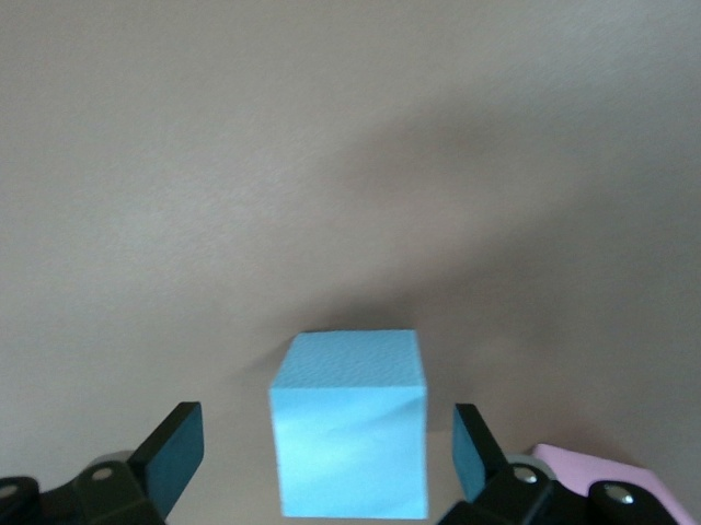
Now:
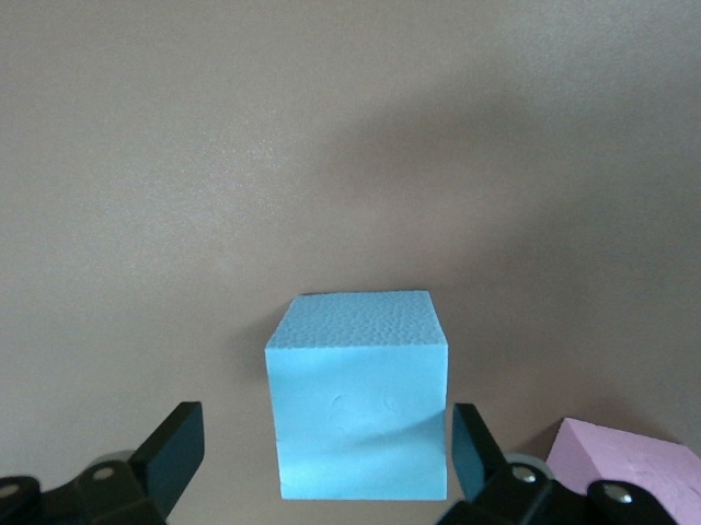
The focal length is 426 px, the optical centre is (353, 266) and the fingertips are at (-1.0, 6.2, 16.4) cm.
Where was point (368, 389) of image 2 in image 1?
[358, 423]
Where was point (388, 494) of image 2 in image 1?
[377, 514]
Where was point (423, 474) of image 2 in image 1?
[406, 497]
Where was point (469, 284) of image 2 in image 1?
[450, 324]
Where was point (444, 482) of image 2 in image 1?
[424, 505]
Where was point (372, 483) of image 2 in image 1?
[363, 504]
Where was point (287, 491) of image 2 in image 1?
[288, 510]
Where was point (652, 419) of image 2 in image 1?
[618, 444]
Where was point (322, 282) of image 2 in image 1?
[321, 320]
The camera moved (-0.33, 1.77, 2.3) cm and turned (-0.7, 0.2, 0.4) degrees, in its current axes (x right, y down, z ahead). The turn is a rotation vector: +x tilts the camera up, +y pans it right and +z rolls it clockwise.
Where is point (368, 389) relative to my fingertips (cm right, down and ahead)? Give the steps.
Same point in image 1: (358, 423)
Lens distortion: small
With the camera's turn undone = (358, 423) rotated by (0.7, -0.2, -0.4) degrees = (358, 417)
Disparity in y = 417 - 389 = 28 px
Pixels from centre = 417 - 266 = 151 px
Depth = (focal length · move down - pixels from centre · move ahead) / disparity = (426 · 1.77 - 151 · 2.3) / 28 = (754.02 - 347.3) / 28 = 406.72 / 28 = 14.5 cm
Right of the camera = (x - centre x) · depth / focal length = (368 - 353) · 14.5 / 426 = 0.5 cm
Down from the camera = (y - centre y) · depth / focal length = (389 - 266) · 14.5 / 426 = 4.2 cm
Offset = (right, down, depth) - fingertips = (0.5, 4.2, 14.5) - (-1.0, 6.2, 16.4) = (1.5, -2.0, -1.9) cm
Between the fingers? no
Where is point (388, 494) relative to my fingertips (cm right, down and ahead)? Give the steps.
Same point in image 1: (377, 514)
Lens distortion: small
With the camera's turn undone = (377, 514) rotated by (0.7, -0.2, -0.4) degrees = (377, 507)
Disparity in y = 507 - 494 = 13 px
Pixels from centre = 507 - 266 = 241 px
Depth = (focal length · move down - pixels from centre · move ahead) / disparity = (426 · 1.77 - 241 · 2.3) / 13 = (754.02 - 554.3) / 13 = 199.72 / 13 = 15.4 cm
Right of the camera = (x - centre x) · depth / focal length = (388 - 353) · 15.4 / 426 = 1.3 cm
Down from the camera = (y - centre y) · depth / focal length = (494 - 266) · 15.4 / 426 = 8.2 cm
Offset = (right, down, depth) - fingertips = (1.3, 8.2, 15.4) - (-1.0, 6.2, 16.4) = (2.3, 2.0, -1.0) cm
Between the fingers? no
